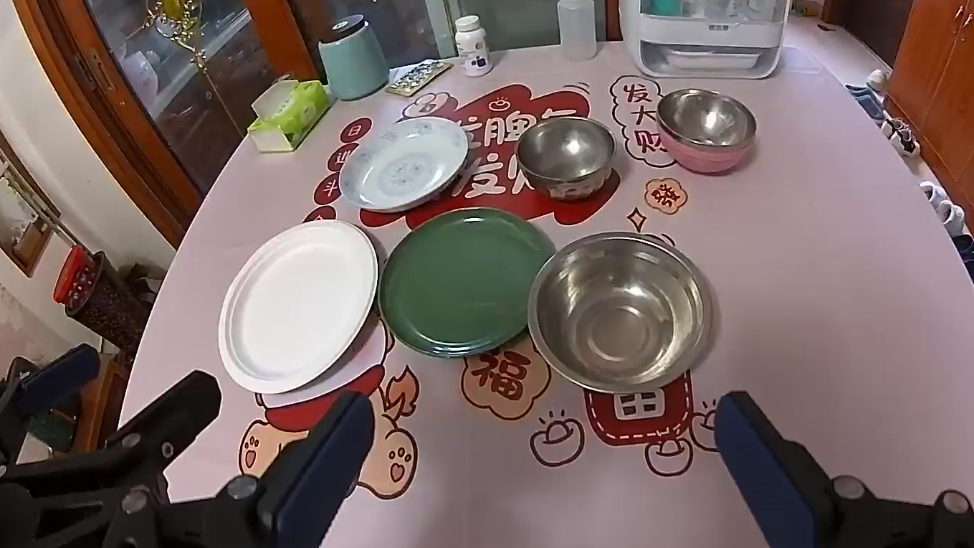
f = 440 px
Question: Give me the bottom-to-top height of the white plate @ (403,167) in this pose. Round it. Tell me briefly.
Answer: Its top is 2 centimeters up.

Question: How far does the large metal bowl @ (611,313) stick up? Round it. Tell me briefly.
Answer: Its top is 5 centimeters up.

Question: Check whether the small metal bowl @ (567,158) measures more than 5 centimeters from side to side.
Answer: yes

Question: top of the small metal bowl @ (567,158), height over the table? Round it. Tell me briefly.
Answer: It reaches 6 centimeters.

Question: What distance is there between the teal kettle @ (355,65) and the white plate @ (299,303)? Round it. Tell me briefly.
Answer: They're about 44 centimeters apart.

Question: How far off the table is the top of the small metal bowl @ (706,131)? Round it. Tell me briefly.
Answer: It reaches 7 centimeters.

